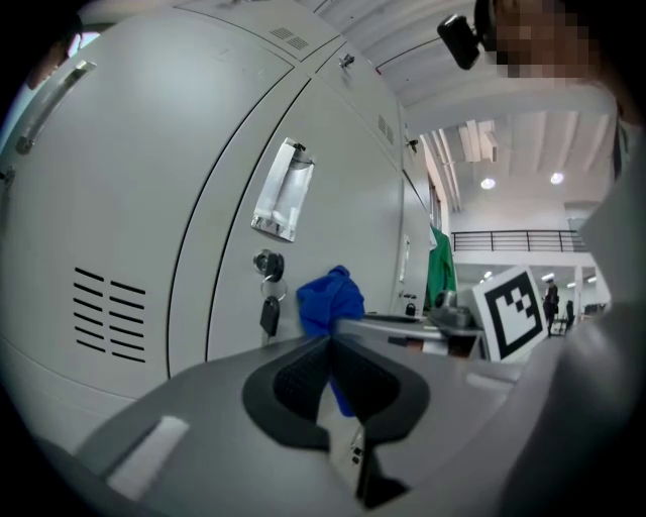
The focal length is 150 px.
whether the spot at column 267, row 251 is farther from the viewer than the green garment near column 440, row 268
no

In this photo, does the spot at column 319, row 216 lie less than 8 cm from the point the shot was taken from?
no

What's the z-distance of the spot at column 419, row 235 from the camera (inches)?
16.0 in

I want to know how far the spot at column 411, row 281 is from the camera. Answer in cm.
35.8 cm

